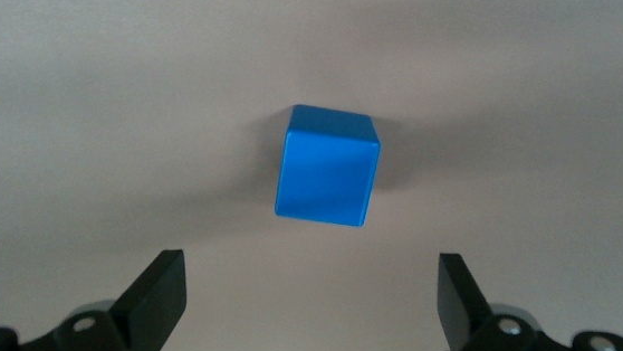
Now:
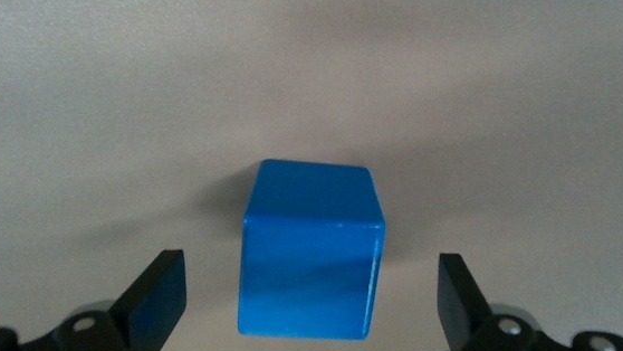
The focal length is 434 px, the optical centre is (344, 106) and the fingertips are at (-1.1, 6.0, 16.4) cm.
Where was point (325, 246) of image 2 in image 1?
[338, 154]
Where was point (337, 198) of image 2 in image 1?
[348, 127]
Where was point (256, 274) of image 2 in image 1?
[291, 171]
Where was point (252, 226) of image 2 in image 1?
[290, 137]
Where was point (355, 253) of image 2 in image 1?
[358, 160]
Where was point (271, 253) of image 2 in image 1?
[302, 156]
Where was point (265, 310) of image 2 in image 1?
[295, 197]
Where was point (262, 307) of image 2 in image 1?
[294, 195]
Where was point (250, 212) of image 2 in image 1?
[289, 129]
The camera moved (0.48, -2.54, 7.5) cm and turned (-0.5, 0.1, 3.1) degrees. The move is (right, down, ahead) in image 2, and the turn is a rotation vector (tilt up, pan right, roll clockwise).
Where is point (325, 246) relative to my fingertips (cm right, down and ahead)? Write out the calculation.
Match in image 1: (338, 154)
Lens distortion: small
Without the rotation = (338, 154) rotated by (0.5, -0.1, -3.1) degrees = (340, 150)
Disparity in y = 150 − 246 = -96 px
Pixels from centre = 150 − 106 = 44 px
Depth = (focal length × move down − pixels from centre × move ahead) / disparity = (434 × (-2.54) − 44 × 7.5) / (-96) = (-1102.36 − 330) / (-96) = -1432.36 / (-96) = 14.9 cm
Right of the camera = (x − centre x) × depth / focal length = (325 − 344) × 14.9 / 434 = -0.7 cm
Down from the camera = (y − centre y) × depth / focal length = (246 − 106) × 14.9 / 434 = 4.8 cm
Offset = (right, down, depth) − fingertips = (-0.7, 4.8, 14.9) − (-1.1, 6.0, 16.4) = (0.4, -1.2, -1.5) cm
Would the fingertips close on that exact spot? maybe
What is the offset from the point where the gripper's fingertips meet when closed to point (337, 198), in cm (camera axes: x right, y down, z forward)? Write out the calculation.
Match in image 1: (348, 127)
Lens distortion: small
Without the rotation = (348, 127) rotated by (0.5, -0.1, -3.1) degrees = (348, 123)
Disparity in y = 123 − 198 = -75 px
Pixels from centre = 123 − 106 = 17 px
Depth = (focal length × move down − pixels from centre × move ahead) / disparity = (434 × (-2.54) − 17 × 7.5) / (-75) = (-1102.36 − 127.5) / (-75) = -1229.86 / (-75) = 16.4 cm
Right of the camera = (x − centre x) × depth / focal length = (337 − 344) × 16.4 / 434 = -0.3 cm
Down from the camera = (y − centre y) × depth / focal length = (198 − 106) × 16.4 / 434 = 3.5 cm
Offset = (right, down, depth) − fingertips = (-0.3, 3.5, 16.4) − (-1.1, 6.0, 16.4) = (0.8, -2.5, 0.0) cm
Would the fingertips close on that exact spot? no
